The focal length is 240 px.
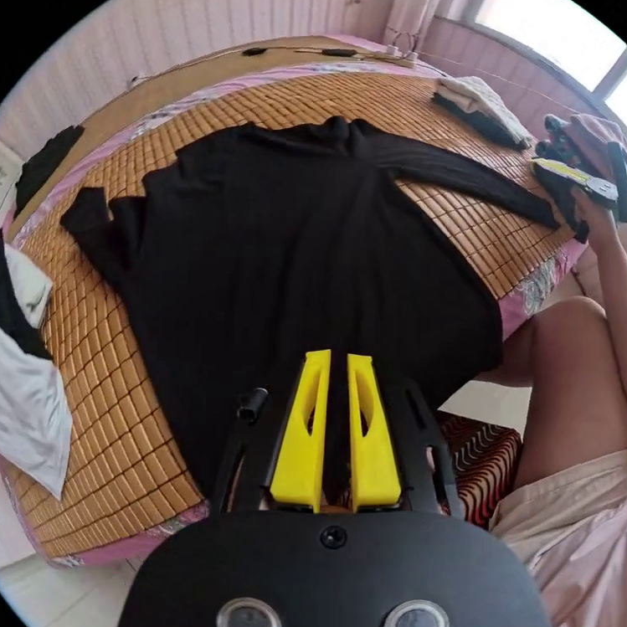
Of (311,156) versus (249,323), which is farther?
(311,156)

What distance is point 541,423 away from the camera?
0.216 meters

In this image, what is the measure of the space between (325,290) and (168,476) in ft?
1.078

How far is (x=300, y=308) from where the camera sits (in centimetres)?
30.3

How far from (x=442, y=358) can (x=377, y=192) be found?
0.948 ft

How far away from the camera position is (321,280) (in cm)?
31.5

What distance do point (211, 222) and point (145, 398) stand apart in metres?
0.279

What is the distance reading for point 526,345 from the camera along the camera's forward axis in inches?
12.65

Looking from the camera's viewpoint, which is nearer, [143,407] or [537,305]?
[143,407]

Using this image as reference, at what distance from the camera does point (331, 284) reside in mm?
314

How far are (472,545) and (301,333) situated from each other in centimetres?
26.9

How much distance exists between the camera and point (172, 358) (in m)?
0.282

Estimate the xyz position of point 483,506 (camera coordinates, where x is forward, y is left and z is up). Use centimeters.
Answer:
(21.0, -24.9, -28.1)

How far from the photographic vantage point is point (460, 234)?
0.357 meters

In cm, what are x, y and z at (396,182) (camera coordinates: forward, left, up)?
(38.8, -14.3, 24.7)

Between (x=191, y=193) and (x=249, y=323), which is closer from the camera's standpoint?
(x=249, y=323)

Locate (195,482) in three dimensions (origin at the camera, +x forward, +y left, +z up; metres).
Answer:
(0.232, 0.160, -0.205)

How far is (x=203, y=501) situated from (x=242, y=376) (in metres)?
0.181

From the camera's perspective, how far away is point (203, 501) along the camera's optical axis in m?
0.228

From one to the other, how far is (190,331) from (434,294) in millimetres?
340

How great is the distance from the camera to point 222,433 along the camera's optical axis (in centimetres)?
25.1
